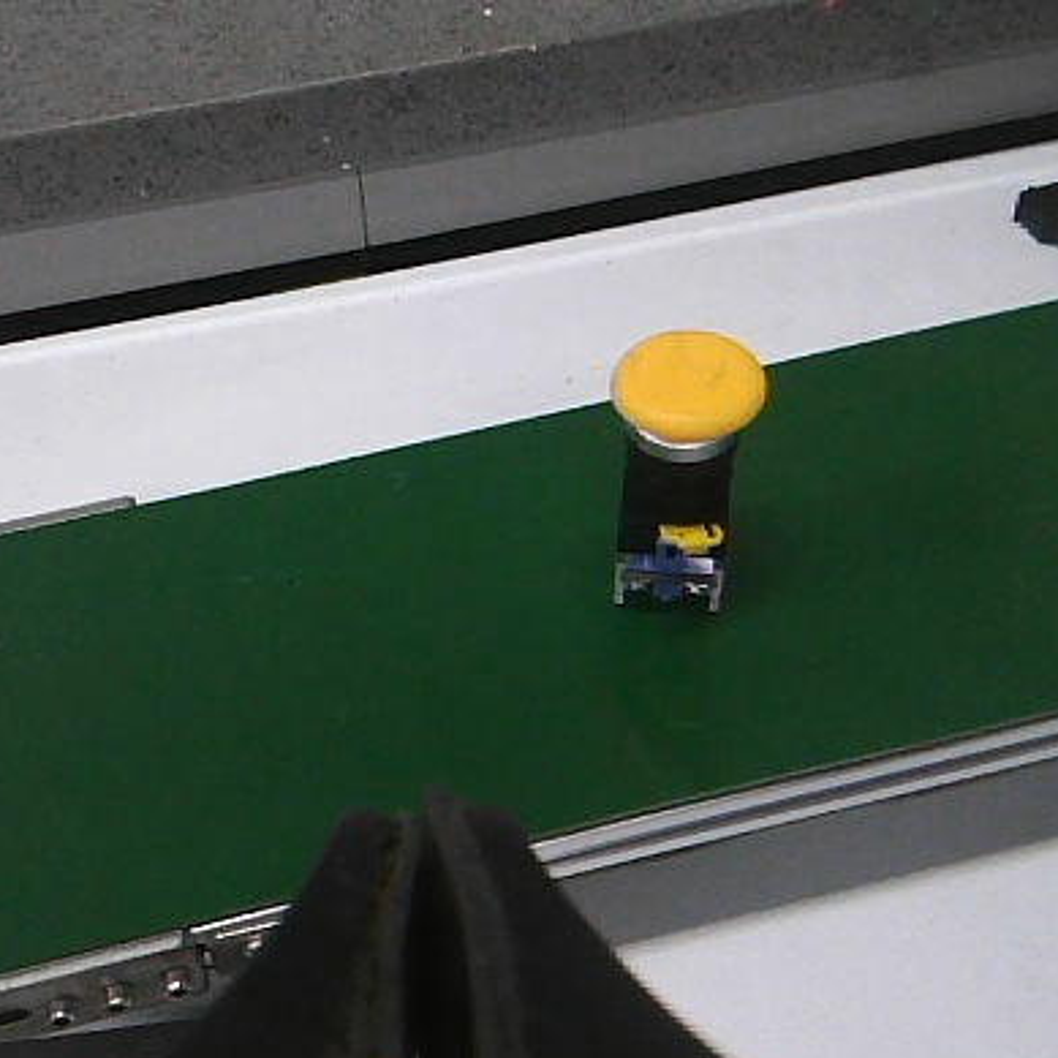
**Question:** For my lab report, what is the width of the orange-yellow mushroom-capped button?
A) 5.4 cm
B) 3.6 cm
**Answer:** B

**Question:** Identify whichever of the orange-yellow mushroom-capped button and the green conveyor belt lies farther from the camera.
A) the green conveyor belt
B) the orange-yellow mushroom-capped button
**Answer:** A

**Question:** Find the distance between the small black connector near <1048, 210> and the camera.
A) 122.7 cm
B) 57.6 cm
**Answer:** B

